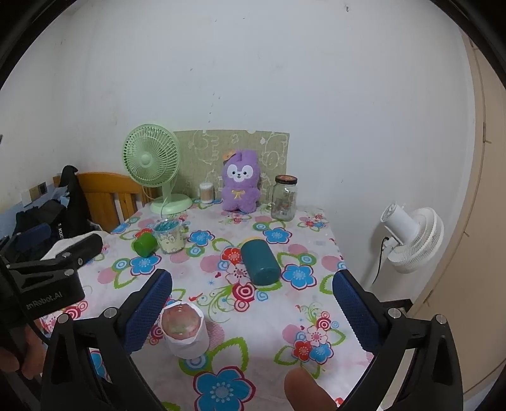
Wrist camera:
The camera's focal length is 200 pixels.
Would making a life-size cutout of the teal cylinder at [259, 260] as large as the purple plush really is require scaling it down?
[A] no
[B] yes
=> [A] no
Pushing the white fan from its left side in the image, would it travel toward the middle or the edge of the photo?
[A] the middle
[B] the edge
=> [B] the edge
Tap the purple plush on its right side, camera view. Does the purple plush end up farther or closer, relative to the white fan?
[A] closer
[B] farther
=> [B] farther
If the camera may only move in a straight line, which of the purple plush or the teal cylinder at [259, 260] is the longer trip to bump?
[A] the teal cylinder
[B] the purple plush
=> [B] the purple plush
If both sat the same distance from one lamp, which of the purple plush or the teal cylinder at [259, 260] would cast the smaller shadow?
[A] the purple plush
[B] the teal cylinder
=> [B] the teal cylinder
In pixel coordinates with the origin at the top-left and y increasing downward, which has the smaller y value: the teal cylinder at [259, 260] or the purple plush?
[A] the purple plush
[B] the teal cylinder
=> [A] the purple plush
